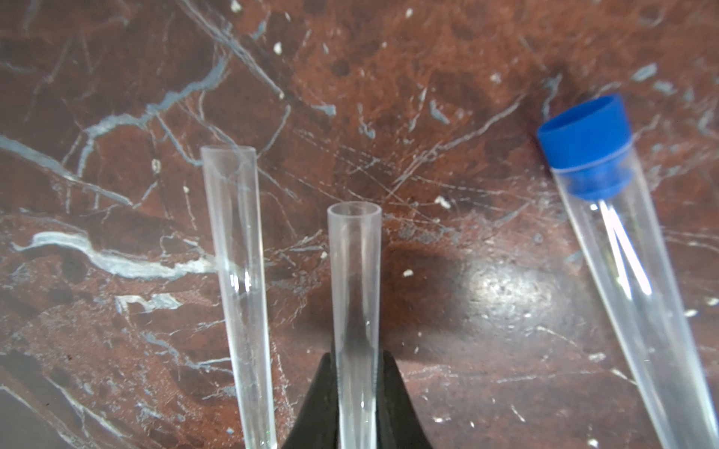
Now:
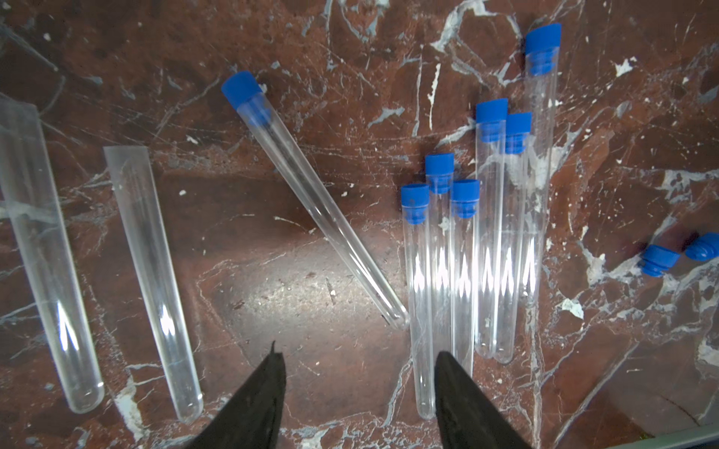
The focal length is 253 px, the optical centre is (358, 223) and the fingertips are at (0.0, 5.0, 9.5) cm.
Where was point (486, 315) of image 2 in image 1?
out of view
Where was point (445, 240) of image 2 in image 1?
out of view
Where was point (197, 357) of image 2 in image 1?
out of view
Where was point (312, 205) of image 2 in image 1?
[630, 324]
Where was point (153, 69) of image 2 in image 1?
[412, 90]
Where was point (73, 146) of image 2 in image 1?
[285, 200]
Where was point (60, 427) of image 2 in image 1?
out of view
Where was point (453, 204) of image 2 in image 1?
out of view
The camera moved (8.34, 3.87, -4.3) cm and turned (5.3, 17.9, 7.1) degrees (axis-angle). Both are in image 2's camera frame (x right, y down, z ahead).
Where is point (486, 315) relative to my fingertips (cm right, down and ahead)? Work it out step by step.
Match in image 1: out of view, so can't triangulate
Depth by eye: about 17.7 cm
Right of the camera: about 9.0 cm
Down from the camera: about 6.0 cm
Offset = (right, down, depth) - fingertips = (9.0, 6.0, 17.7) - (0.0, 5.0, 9.5) = (9.0, 1.0, 8.2) cm
Would closing now pinch that exact spot? no
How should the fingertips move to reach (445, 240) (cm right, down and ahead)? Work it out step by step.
Match in image 1: out of view, so can't triangulate
Depth by eye: about 16.1 cm
Right of the camera = (x - centre x) * depth / focal length = (445 - 358) * 16.1 / 253 = 5.5 cm
Down from the camera = (y - centre y) * depth / focal length = (240 - 223) * 16.1 / 253 = 1.1 cm
Offset = (right, down, depth) - fingertips = (5.5, 1.1, 16.1) - (0.0, 5.0, 9.5) = (5.5, -3.9, 6.6) cm
Would closing now pinch that exact spot? no
